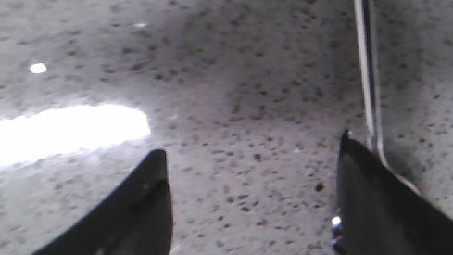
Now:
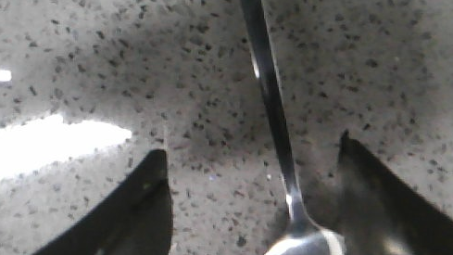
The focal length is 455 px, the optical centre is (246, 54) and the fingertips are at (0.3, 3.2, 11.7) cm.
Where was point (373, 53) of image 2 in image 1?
[450, 34]
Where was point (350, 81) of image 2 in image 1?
[428, 56]
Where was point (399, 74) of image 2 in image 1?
out of view
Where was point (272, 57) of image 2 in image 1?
[358, 31]
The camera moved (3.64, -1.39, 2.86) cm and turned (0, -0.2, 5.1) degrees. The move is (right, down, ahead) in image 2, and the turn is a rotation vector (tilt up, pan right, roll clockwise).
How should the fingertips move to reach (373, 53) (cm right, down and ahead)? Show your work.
Same point in image 1: (450, 34)
Lens distortion: small
Without the rotation = (450, 34) rotated by (0, 0.2, -5.1) degrees = (449, 16)
Parallax in x = 449 - 373 = 76 px
Pixels from centre = 449 - 246 = 203 px
Depth = (focal length * move right - pixels from centre * move ahead) / parallax = (455 * 3.64 - 203 * 2.86) / 76 = (1656.2 - 580.58) / 76 = 1075.62 / 76 = 14.2 cm
Right of the camera = (x - centre x) * depth / focal length = (373 - 246) * 14.2 / 455 = 4.0 cm
Down from the camera = (y - centre y) * depth / focal length = (53 - 54) * 14.2 / 455 = 0.0 cm
Offset = (right, down, depth) - fingertips = (4.0, 0.0, 14.2) - (0.3, 3.2, 11.7) = (3.7, -3.2, 2.5) cm
Between the fingers? no
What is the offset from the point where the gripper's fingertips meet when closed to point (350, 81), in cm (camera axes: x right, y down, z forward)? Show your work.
Same point in image 1: (428, 56)
Lens distortion: small
Without the rotation = (428, 56) rotated by (0, 0.2, -5.1) degrees = (429, 40)
Parallax in x = 429 - 350 = 79 px
Pixels from centre = 429 - 246 = 183 px
Depth = (focal length * move right - pixels from centre * move ahead) / parallax = (455 * 3.64 - 183 * 2.86) / 79 = (1656.2 - 523.38) / 79 = 1132.82 / 79 = 14.3 cm
Right of the camera = (x - centre x) * depth / focal length = (350 - 246) * 14.3 / 455 = 3.3 cm
Down from the camera = (y - centre y) * depth / focal length = (81 - 54) * 14.3 / 455 = 0.8 cm
Offset = (right, down, depth) - fingertips = (3.3, 0.8, 14.3) - (0.3, 3.2, 11.7) = (3.0, -2.4, 2.6) cm
Between the fingers? no
